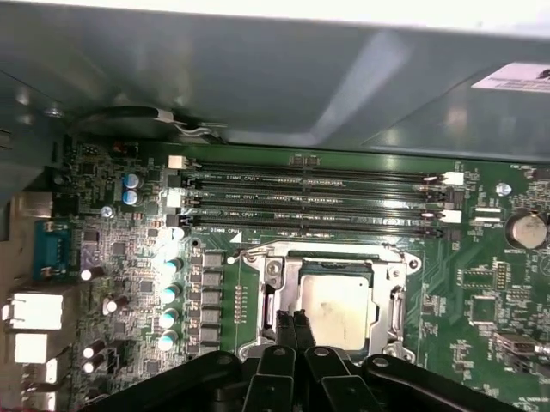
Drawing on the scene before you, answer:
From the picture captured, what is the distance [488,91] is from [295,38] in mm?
61

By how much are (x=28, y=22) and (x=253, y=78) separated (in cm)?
5.9

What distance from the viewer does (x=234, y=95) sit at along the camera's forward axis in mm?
128

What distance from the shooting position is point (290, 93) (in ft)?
0.40

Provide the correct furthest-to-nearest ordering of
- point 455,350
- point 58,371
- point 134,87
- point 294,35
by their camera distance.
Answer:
point 455,350, point 58,371, point 134,87, point 294,35

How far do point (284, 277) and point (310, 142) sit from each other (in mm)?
78

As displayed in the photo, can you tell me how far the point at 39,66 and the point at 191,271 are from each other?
126mm

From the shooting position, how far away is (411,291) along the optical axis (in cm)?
20.2

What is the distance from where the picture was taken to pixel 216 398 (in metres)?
0.10

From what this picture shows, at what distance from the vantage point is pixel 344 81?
0.11m

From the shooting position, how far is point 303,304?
19.2 centimetres

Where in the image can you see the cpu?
[337, 302]

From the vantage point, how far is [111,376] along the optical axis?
0.20m

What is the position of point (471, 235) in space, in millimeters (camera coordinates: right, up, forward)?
(119, -14, 203)

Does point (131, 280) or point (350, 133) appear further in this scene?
point (131, 280)

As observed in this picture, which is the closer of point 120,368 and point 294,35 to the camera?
point 294,35

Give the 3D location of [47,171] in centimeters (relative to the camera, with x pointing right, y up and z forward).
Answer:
(-12.4, 2.3, 18.5)

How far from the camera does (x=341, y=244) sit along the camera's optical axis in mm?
199
